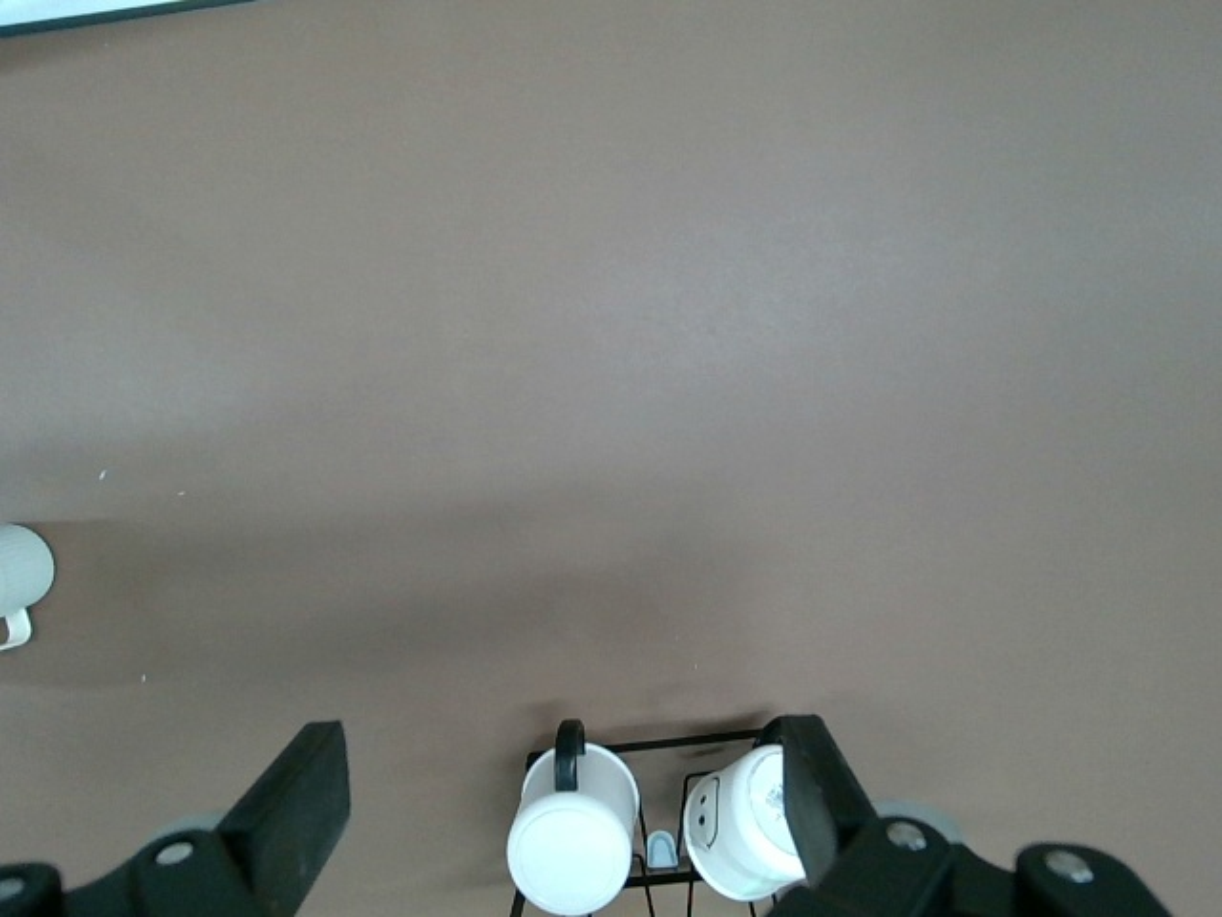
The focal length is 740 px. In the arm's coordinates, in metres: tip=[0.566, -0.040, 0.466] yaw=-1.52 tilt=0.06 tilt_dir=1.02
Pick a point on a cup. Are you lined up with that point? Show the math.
Cup: at (575, 822)
Going straight down, the gripper lands at: (624, 485)
Error right in the picture: about -0.033 m
Error up in the picture: about -0.216 m
Picture right, in the arm's axes = (cos(yaw), sin(yaw)) = (cos(-1.52), sin(-1.52)) = (0.051, -0.999)
Picture up, in the arm's axes = (-sin(yaw), cos(yaw)) = (0.999, 0.051)
Move = error right * picture right + error up * picture up = -0.033 * (0.051, -0.999) + (-0.216) * (0.999, 0.051) = (-0.217, 0.022) m
New position = tip + move = (0.566, -0.040) + (-0.217, 0.022) = (0.349, -0.018) m
Length of the move = sqrt((-0.217)^2 + 0.022^2) = 0.218 m
Lined up (within 0.02 m)? 0.218 >= 0.02, so no
